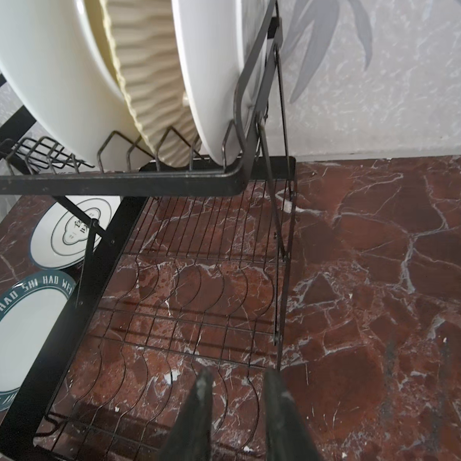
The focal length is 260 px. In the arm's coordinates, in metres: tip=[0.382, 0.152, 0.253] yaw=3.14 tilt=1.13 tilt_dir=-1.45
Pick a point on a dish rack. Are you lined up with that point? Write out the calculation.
Dish rack: at (173, 309)
Going straight down, the gripper lands at: (291, 423)
Error right in the image: about -0.158 m
Error up in the image: about 0.132 m
Image right, in the arm's axes = (cos(yaw), sin(yaw)) = (cos(3.14), sin(3.14)) = (-1.000, 0.002)
Image up, in the arm's axes = (-sin(yaw), cos(yaw)) = (-0.002, -1.000)
Move = error right * image right + error up * image up = -0.158 * (-1.000, 0.002) + 0.132 * (-0.002, -1.000) = (0.158, -0.132) m
Goal = tip + move = (0.382, 0.152) + (0.158, -0.132) = (0.540, 0.020) m
Distance to move = sqrt(0.158^2 + (-0.132)^2) = 0.206 m
Lined up (within 0.02 m)? 0.206 >= 0.02, so no
